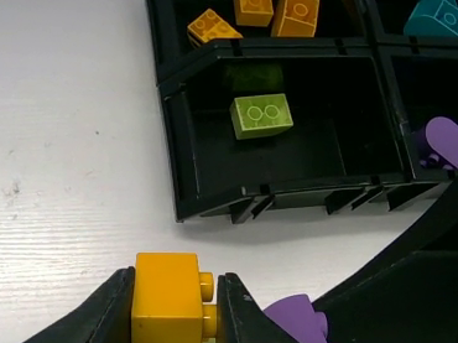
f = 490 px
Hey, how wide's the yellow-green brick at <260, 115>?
3.6 cm
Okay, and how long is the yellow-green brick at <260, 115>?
5.2 cm
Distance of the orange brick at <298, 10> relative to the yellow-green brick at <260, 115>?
11.1 cm
